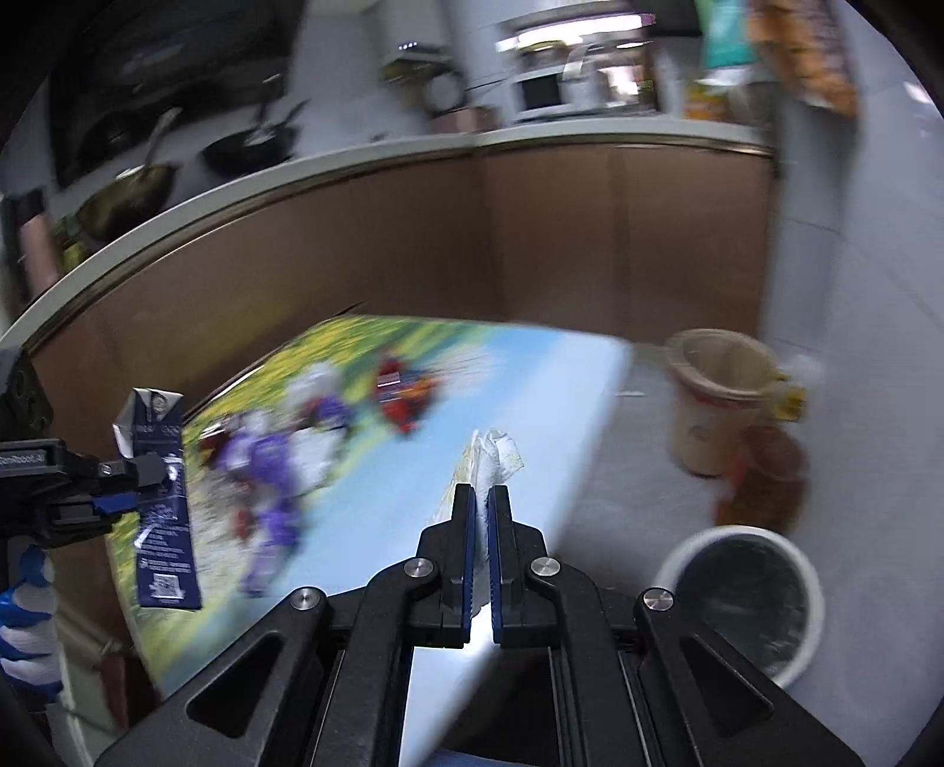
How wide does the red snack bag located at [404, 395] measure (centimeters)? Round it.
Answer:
6 cm.
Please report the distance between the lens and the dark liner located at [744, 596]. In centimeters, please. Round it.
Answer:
39 cm.
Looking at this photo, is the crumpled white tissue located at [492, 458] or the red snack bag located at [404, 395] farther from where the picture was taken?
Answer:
The red snack bag.
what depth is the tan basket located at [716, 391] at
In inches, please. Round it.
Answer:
24 in.
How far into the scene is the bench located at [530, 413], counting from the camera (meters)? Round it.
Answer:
0.36 m.
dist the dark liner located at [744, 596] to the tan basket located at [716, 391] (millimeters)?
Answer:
390 mm.
